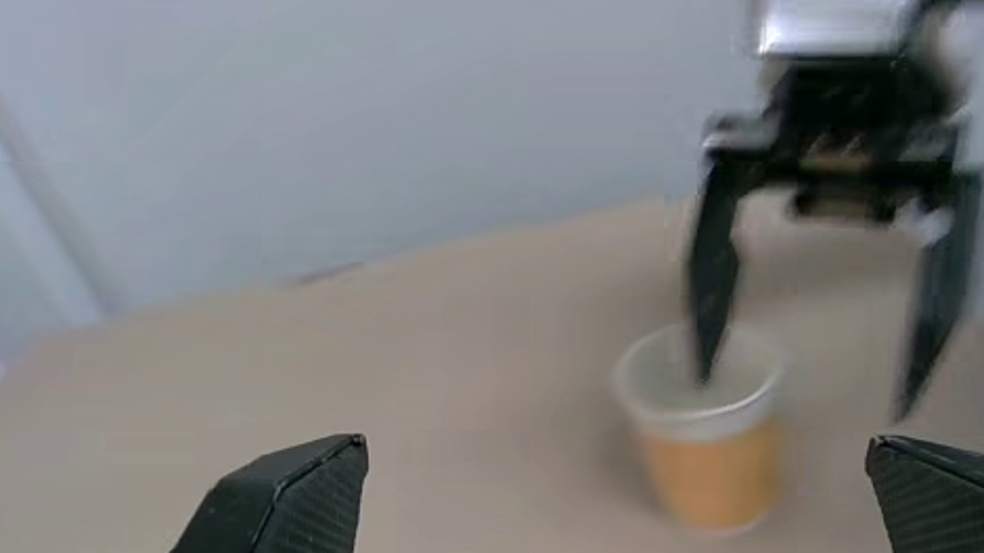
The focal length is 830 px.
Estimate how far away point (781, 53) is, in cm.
20.4
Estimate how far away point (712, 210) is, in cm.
26.8
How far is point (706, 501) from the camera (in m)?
0.374
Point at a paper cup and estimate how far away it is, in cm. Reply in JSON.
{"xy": [708, 436], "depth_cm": 34.5}
